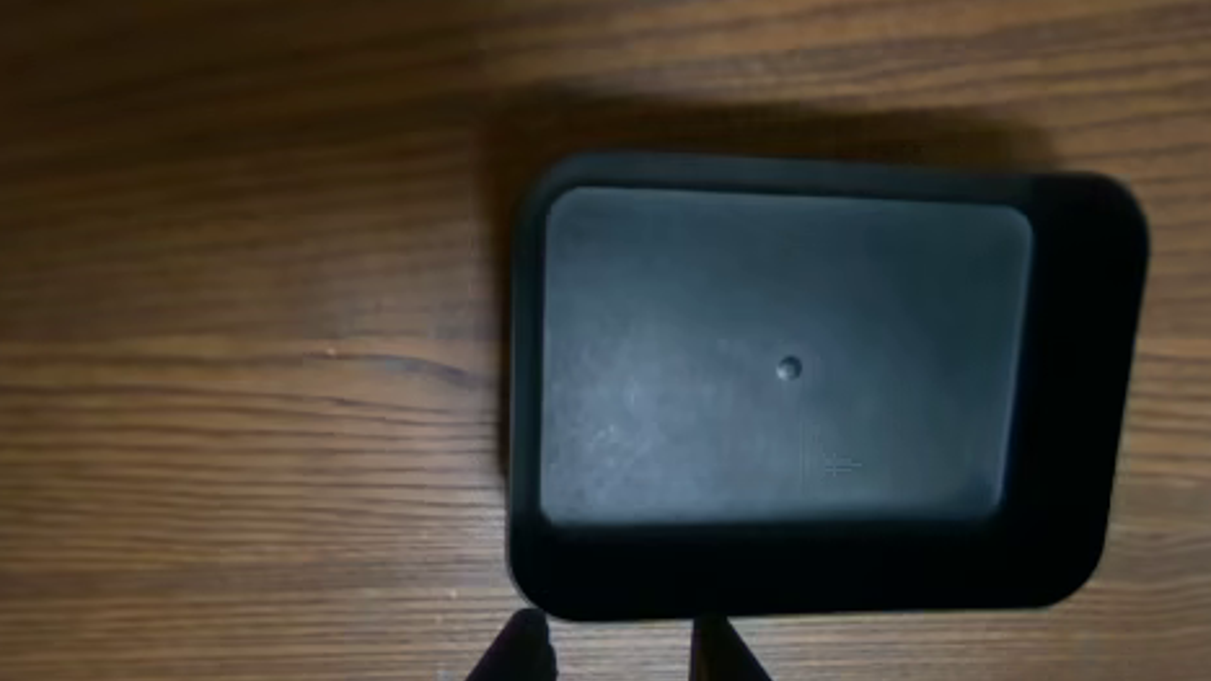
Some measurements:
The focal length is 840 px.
Q1. The black tray @ (1090, 402) is how far from the desk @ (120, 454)? Round it.
A1. 12 in

Q2. Am I right that the black tray is wider than 17 in? True or false?
A2. False

Q3. Looking at this photo, what's the depth of the black tray? Round it.
A3. 10 in

Q4. Depth to the desk, please. Round it.
A4. 10 in

